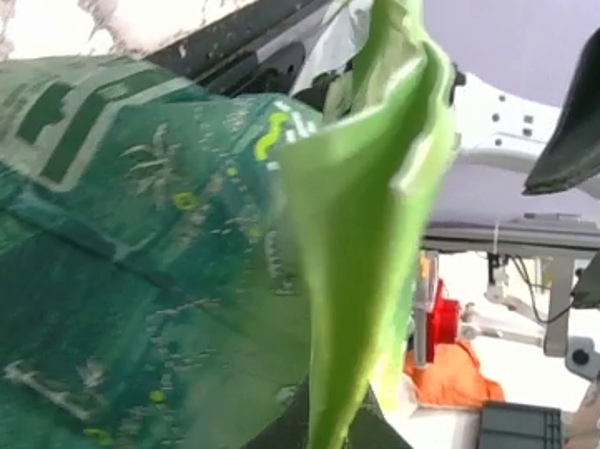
1. Which one's further back, the green foil at x=363, y=235 or point x=9, y=19? Answer in JSON.
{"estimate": "point x=9, y=19"}
2. Is the separation between point x=47, y=218 and the camera under 400mm? Answer in JSON.
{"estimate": true}
3. Please tell me the depth of point x=326, y=223 as seen from the camera. (Unit: mm) Answer in JSON.
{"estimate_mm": 77}
